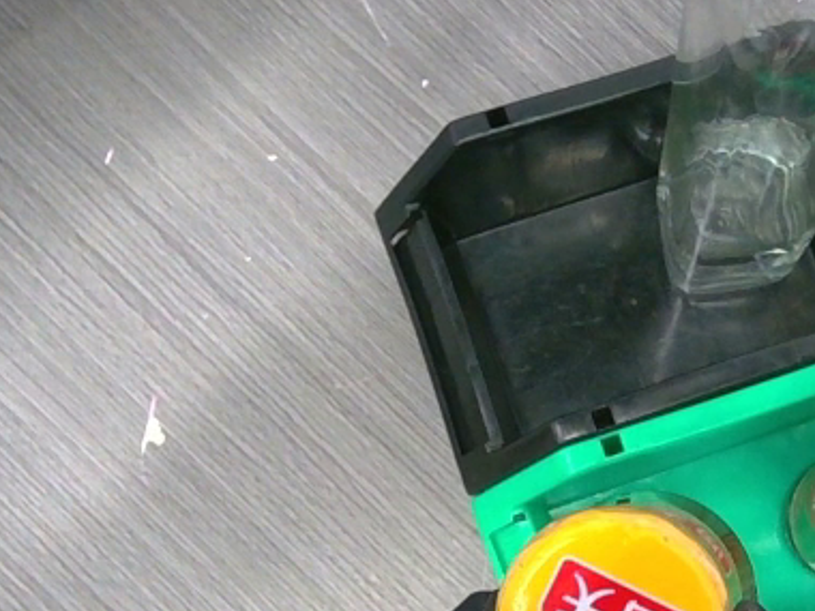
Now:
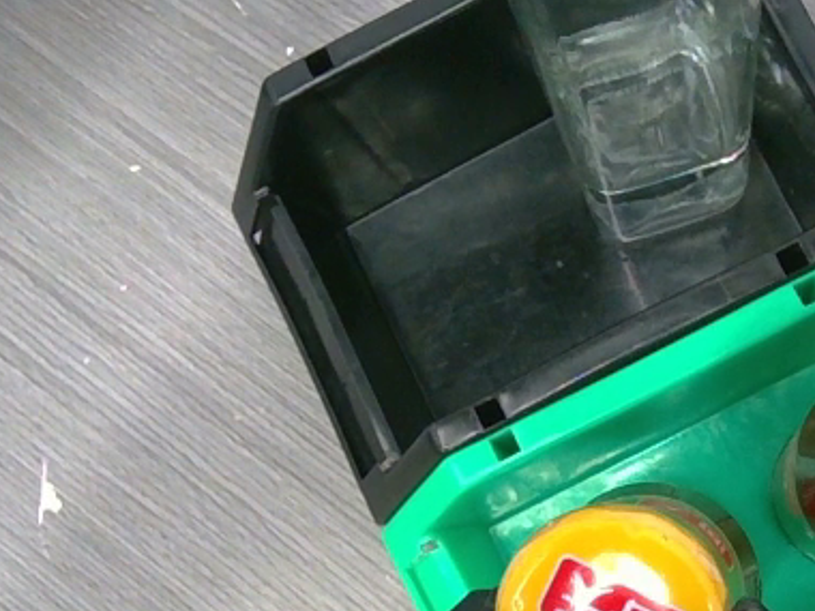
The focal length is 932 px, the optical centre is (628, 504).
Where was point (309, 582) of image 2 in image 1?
[384, 535]
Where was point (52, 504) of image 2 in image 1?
[156, 437]
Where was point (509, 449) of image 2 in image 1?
[614, 449]
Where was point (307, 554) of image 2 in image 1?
[385, 511]
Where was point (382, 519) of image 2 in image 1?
[475, 491]
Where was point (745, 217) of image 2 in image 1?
[786, 290]
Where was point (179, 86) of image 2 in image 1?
[321, 94]
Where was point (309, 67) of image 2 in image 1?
[488, 119]
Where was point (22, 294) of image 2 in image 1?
[152, 249]
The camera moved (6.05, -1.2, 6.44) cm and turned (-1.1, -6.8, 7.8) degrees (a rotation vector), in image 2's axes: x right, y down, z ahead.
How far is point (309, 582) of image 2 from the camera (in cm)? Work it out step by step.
Same point in image 1: (384, 535)
Lens distortion: small
Corrected for the turn = (384, 535) rotated by (1.1, 6.8, -7.8) degrees = (504, 541)
Parallax in x = 504 - 309 = 195 px
Pixels from centre = 504 - 628 = -124 px
Depth = (focal length × move right - pixels from centre × move ahead) / parallax = (932 × 6.05 - (-124) × 6.44) / 195 = (5638.6 - (-798.56)) / 195 = 6437.16 / 195 = 33.0 cm
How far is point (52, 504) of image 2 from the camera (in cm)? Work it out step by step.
Same point in image 1: (156, 437)
Lens distortion: small
Corrected for the turn = (156, 437) rotated by (1.1, 6.8, -7.8) degrees = (281, 477)
Parallax in x = 281 - 52 = 229 px
Pixels from centre = 281 - 628 = -347 px
Depth = (focal length × move right - pixels from centre × move ahead) / parallax = (932 × 6.05 - (-347) × 6.44) / 229 = (5638.6 - (-2234.68)) / 229 = 7873.28 / 229 = 34.4 cm
